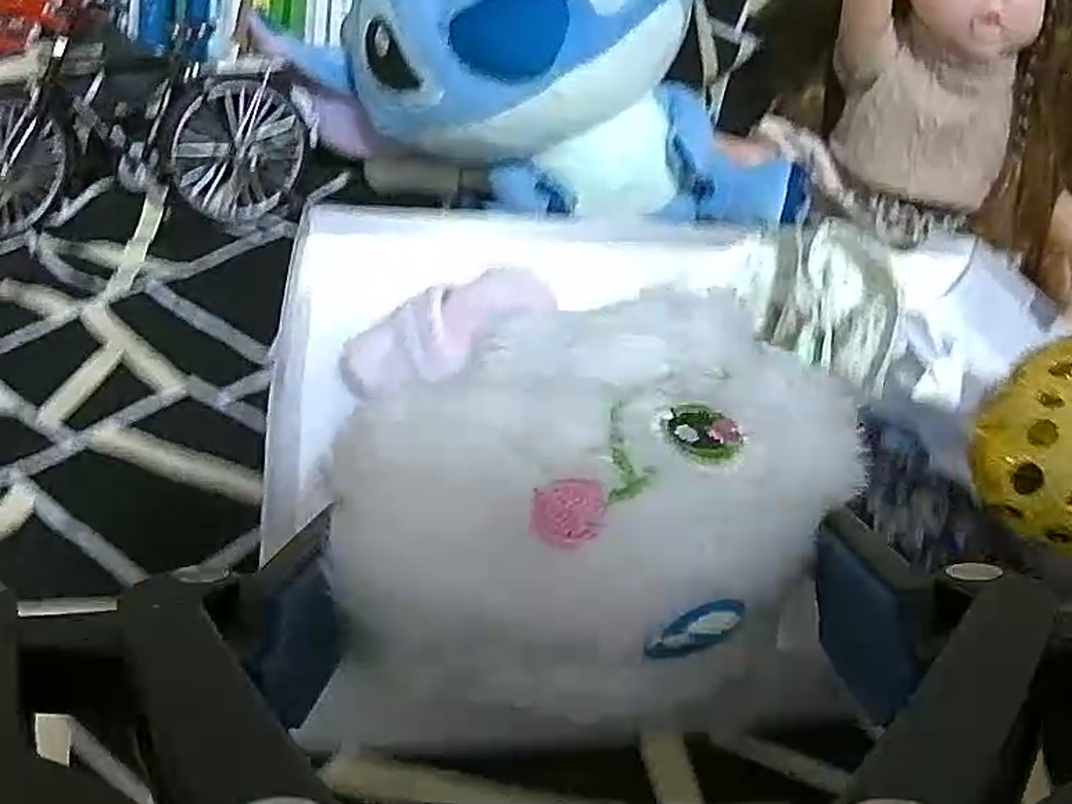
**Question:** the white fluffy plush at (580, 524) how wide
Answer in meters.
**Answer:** 0.067 meters, roughly.

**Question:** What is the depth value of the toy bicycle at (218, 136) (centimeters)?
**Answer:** 43.9 centimeters, roughly.

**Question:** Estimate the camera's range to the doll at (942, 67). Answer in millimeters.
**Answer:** That's 460 millimeters.

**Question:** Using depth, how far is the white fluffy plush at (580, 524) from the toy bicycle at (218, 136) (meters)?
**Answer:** Approximately 0.365 meters.

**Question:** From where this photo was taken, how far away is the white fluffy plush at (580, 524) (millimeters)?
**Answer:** The camera is 127 millimeters from the white fluffy plush at (580, 524).

